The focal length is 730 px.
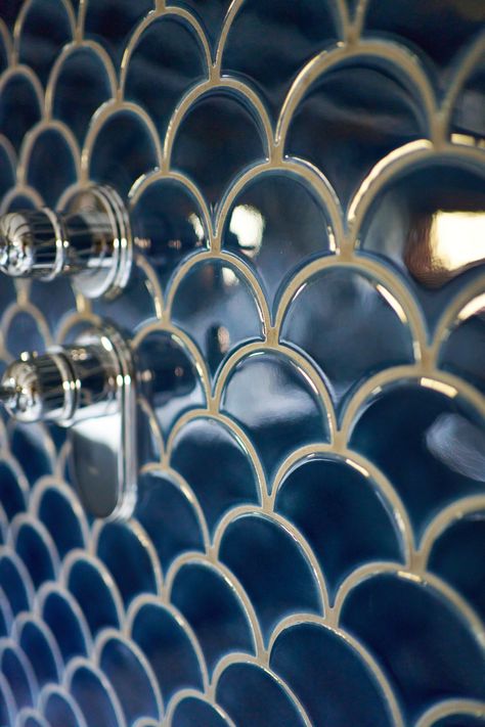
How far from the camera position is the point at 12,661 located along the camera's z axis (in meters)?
0.85

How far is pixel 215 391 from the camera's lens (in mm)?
543

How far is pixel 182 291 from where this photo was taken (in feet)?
1.82

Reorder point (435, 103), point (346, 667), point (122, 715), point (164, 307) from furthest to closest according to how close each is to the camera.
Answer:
point (122, 715), point (164, 307), point (346, 667), point (435, 103)

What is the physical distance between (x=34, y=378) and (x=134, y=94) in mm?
234

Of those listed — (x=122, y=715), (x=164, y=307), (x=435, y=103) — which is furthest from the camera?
(x=122, y=715)

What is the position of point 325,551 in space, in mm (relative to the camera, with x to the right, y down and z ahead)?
(54, 123, 479)

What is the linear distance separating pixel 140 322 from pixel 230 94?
200 mm

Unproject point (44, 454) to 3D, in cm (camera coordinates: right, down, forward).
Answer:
(-20, 9, 74)

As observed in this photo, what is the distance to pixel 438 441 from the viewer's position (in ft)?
1.33

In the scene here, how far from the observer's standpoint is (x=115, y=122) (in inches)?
23.3

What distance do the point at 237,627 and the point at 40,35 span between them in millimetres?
535

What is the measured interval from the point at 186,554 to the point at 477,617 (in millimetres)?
257

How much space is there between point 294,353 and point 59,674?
1.61 ft

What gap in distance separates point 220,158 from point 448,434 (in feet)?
0.81

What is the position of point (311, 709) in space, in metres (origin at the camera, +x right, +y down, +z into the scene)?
(0.05, 0.24, 0.51)

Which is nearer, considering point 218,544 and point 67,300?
point 218,544

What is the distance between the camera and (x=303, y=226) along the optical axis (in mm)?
462

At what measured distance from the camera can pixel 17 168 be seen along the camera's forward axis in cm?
72

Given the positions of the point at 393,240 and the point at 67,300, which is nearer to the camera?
the point at 393,240

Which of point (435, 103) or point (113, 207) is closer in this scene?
point (435, 103)

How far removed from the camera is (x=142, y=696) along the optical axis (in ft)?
2.15

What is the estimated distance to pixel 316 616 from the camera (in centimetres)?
49
